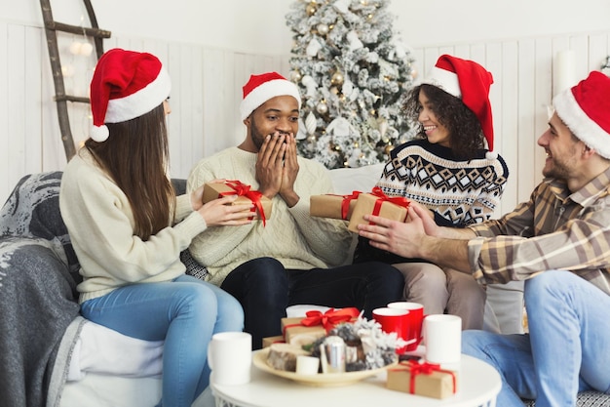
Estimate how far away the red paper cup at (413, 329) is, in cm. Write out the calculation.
Endpoints: (395, 302), (416, 349)
Actual size ≈ 11.8 cm
Size in the image = √((416 - 395)² + (349 - 302)²) = 51 px
Focal length ≈ 730 px
Depth = focal length × actual size / size in the image = 730 × 11.8 / 51 = 168.9 cm
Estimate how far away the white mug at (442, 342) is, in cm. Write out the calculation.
Endpoints: (442, 314), (442, 364)
Actual size ≈ 10.6 cm
Size in the image = 364 - 314 = 50 px
Depth = focal length × actual size / size in the image = 730 × 10.6 / 50 = 154.8 cm
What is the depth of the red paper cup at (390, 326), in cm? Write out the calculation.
Endpoints: (373, 310), (406, 349)
Actual size ≈ 11.3 cm
Size in the image = √((406 - 373)² + (349 - 310)²) = 51 px
Depth = focal length × actual size / size in the image = 730 × 11.3 / 51 = 161.7 cm
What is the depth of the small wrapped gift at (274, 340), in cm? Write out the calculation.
Endpoints: (262, 343), (283, 337)
Actual size ≈ 4.8 cm
Size in the image = √((283 - 262)² + (343 - 337)²) = 22 px
Depth = focal length × actual size / size in the image = 730 × 4.8 / 22 = 159.3 cm
